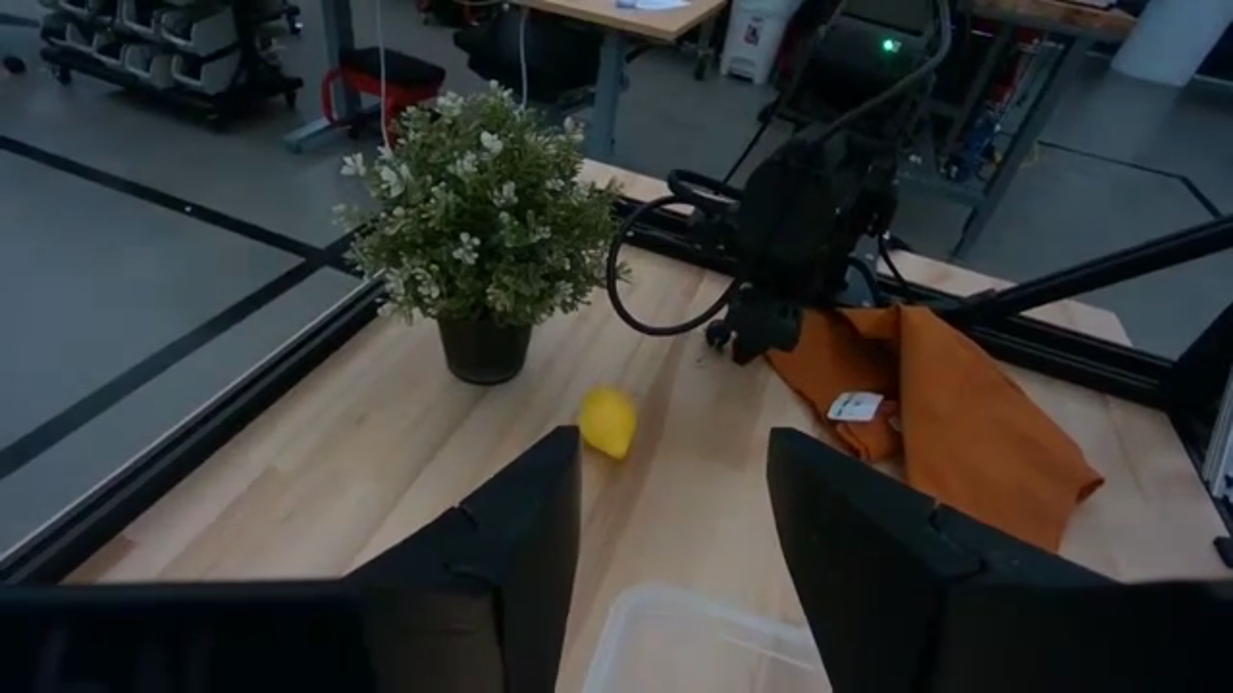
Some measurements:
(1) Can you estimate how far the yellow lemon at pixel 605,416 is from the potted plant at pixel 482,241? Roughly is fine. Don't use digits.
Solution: Six inches.
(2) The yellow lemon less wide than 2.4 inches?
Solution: Yep.
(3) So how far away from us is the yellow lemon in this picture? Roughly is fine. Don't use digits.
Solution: Eighteen inches.
